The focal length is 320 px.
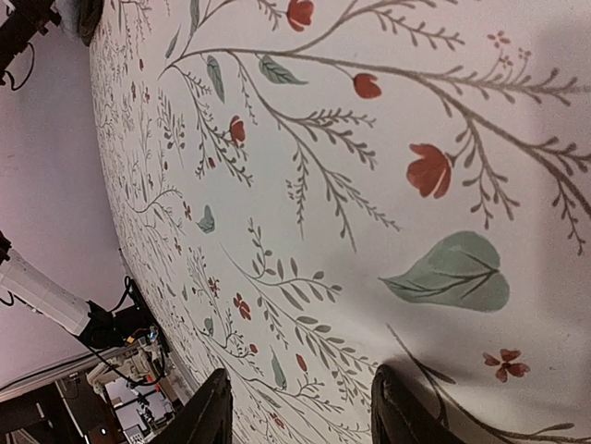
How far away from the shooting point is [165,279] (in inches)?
12.22

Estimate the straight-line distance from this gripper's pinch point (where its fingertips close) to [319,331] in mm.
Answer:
23

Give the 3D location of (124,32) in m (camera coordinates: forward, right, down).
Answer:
(0.217, -0.154, -0.167)

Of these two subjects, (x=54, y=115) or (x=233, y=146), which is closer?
(x=233, y=146)

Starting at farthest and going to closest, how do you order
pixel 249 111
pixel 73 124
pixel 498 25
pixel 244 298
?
pixel 73 124 → pixel 244 298 → pixel 249 111 → pixel 498 25

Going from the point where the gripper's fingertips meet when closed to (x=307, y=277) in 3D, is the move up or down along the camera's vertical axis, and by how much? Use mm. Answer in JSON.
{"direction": "up", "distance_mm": 32}

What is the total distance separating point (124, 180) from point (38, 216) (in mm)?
393

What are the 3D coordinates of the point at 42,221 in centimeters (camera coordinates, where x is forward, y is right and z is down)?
(54.2, -56.5, 0.2)

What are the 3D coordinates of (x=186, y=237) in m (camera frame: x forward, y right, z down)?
(0.204, -0.075, 0.011)

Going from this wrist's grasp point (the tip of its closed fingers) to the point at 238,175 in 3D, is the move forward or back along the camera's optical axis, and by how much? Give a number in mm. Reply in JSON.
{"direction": "forward", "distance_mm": 31}

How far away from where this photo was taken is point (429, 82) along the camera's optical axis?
56 mm

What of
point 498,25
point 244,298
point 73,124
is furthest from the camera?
point 73,124

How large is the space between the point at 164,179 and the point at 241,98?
12.5 centimetres

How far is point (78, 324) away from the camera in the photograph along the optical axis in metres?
0.46

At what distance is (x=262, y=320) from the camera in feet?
0.49

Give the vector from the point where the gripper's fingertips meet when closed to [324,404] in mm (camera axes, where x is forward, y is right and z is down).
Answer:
(36, 11, 33)

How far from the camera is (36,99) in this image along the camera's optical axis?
1.463 ft

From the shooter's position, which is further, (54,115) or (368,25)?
(54,115)

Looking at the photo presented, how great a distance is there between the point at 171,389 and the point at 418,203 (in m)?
1.81

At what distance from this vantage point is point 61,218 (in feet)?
1.88

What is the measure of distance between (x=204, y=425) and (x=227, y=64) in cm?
11.8

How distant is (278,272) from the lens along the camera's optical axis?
0.12m

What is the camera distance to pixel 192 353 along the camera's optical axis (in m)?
0.34

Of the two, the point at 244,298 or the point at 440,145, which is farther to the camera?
the point at 244,298

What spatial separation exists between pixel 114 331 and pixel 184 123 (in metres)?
0.52

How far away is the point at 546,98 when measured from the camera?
0.130 ft
